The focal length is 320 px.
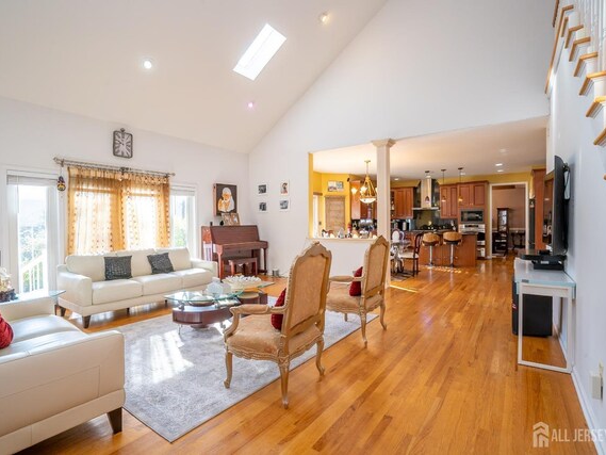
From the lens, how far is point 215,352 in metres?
3.08

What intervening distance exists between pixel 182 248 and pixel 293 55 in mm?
3973

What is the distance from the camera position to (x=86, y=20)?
3.85 meters

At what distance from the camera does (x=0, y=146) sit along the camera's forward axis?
417 centimetres

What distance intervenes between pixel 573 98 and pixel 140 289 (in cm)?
512

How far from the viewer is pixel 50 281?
476cm

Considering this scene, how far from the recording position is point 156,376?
2.61 m

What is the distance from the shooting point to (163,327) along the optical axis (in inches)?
149

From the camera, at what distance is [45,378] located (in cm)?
164

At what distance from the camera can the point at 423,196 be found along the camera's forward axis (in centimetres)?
1115

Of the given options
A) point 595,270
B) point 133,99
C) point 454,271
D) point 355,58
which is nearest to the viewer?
point 595,270

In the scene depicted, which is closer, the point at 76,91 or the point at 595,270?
the point at 595,270

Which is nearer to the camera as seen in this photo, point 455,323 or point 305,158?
point 455,323

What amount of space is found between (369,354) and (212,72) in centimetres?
495

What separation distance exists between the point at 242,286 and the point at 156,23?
3656 millimetres

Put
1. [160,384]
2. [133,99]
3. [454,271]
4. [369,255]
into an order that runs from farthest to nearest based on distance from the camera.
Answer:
1. [454,271]
2. [133,99]
3. [369,255]
4. [160,384]

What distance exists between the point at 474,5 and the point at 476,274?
5149 millimetres

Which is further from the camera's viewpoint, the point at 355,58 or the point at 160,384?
the point at 355,58

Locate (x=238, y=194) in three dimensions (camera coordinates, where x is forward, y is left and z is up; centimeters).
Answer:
(748, 151, 77)

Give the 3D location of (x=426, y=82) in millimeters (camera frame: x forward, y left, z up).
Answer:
(5362, -2073, 2427)

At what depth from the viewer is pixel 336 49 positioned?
6.15 meters

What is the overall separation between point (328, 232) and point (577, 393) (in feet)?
17.7

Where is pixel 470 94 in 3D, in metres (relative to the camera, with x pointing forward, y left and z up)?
(5.02, -2.63, 2.09)
